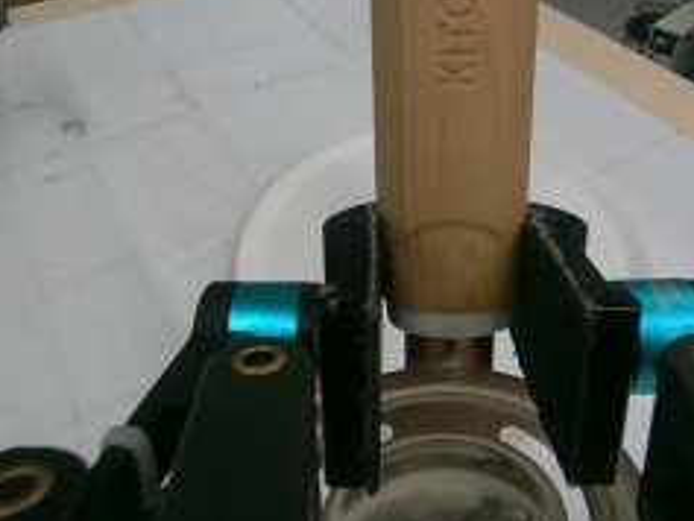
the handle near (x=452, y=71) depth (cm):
9
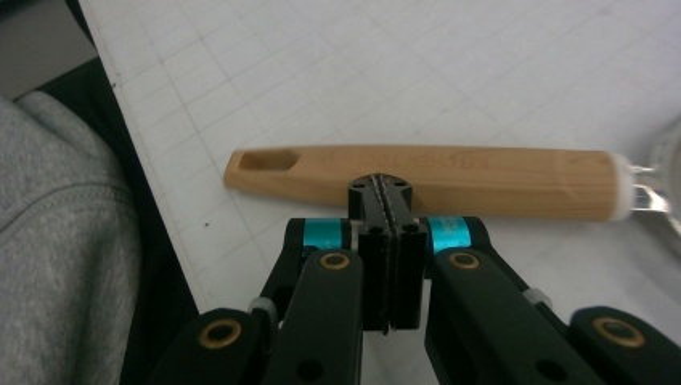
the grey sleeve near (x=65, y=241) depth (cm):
18
